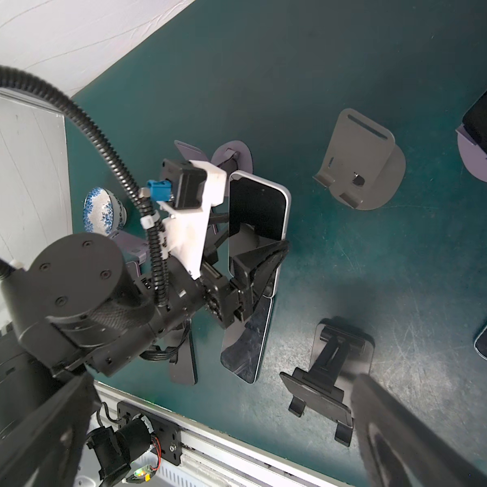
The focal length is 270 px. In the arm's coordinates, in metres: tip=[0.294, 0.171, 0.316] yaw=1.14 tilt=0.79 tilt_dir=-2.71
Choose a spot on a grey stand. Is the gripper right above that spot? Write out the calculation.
Grey stand: pixel (360, 173)
Spot straight below the gripper: (369, 285)
Error right in the picture ≈ 0.002 m
Error up in the picture ≈ 0.118 m
Picture right, in the arm's axes = (cos(yaw), sin(yaw)) = (cos(1.14), sin(1.14)) = (0.418, 0.909)
Picture up, in the arm's axes = (-sin(yaw), cos(yaw)) = (-0.909, 0.418)
Move = error right × picture right + error up × picture up = 0.002 × (0.418, 0.909) + 0.118 × (-0.909, 0.418) = (-0.106, 0.051) m
Goal = tip + move = (0.294, 0.171) + (-0.106, 0.051) = (0.188, 0.222) m
Distance to move = √((-0.106)² + 0.051²) = 0.118 m
Lined up (within 0.02 m)? 0.118 ≥ 0.02, so no
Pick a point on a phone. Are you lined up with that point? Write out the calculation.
Phone: pixel (261, 200)
Spot straight below the gripper: (369, 285)
Error right in the picture ≈ -0.078 m
Error up in the picture ≈ 0.090 m
Picture right, in the arm's axes = (cos(yaw), sin(yaw)) = (cos(1.14), sin(1.14)) = (0.418, 0.909)
Picture up, in the arm's axes = (-sin(yaw), cos(yaw)) = (-0.909, 0.418)
Move = error right × picture right + error up × picture up = -0.078 × (0.418, 0.909) + 0.090 × (-0.909, 0.418) = (-0.114, -0.033) m
Goal = tip + move = (0.294, 0.171) + (-0.114, -0.033) = (0.180, 0.138) m
Distance to move = √((-0.114)² + (-0.033)²) = 0.119 m
Lined up (within 0.02 m)? 0.119 ≥ 0.02, so no
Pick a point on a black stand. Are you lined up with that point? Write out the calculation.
Black stand: pixel (342, 352)
Spot straight below the gripper: (369, 285)
Error right in the picture ≈ -0.021 m
Error up in the picture ≈ -0.068 m
Picture right, in the arm's axes = (cos(yaw), sin(yaw)) = (cos(1.14), sin(1.14)) = (0.418, 0.909)
Picture up, in the arm's axes = (-sin(yaw), cos(yaw)) = (-0.909, 0.418)
Move = error right × picture right + error up × picture up = -0.021 × (0.418, 0.909) + (-0.068) × (-0.909, 0.418) = (0.053, -0.048) m
Goal = tip + move = (0.294, 0.171) + (0.053, -0.048) = (0.347, 0.123) m
Distance to move = √(0.053² + (-0.048)²) = 0.072 m
Lined up (within 0.02 m)? 0.072 ≥ 0.02, so no
